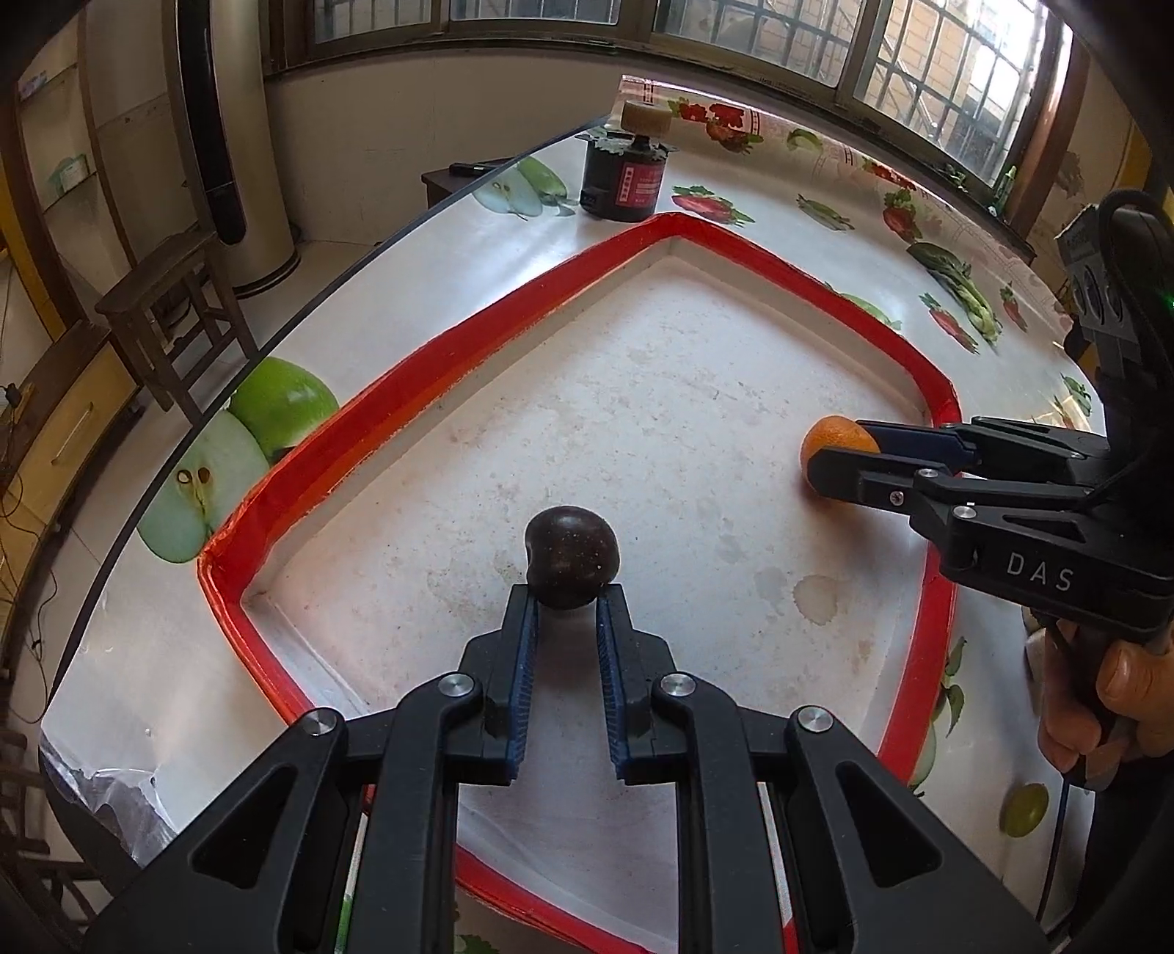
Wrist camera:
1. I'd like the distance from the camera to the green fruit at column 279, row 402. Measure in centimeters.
14.6 centimeters.
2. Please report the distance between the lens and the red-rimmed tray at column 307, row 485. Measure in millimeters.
It's 125 millimeters away.
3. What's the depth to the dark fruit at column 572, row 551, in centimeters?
I'd say 11.4 centimeters.
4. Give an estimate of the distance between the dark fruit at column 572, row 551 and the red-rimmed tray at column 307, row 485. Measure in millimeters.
About 85 millimeters apart.
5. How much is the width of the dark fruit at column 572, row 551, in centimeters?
2.4 centimeters
